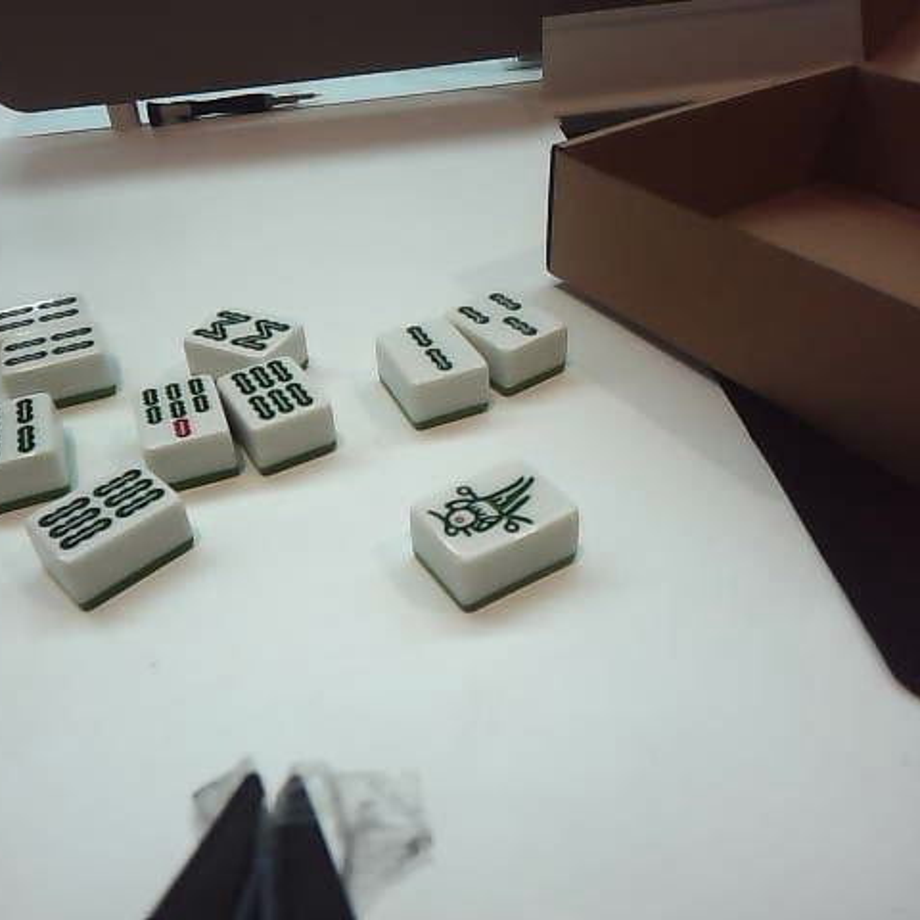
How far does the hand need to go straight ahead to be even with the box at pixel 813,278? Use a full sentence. The approach depth from the fingertips to the box at pixel 813,278 is about 21.2 centimeters.
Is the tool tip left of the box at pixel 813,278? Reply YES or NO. YES
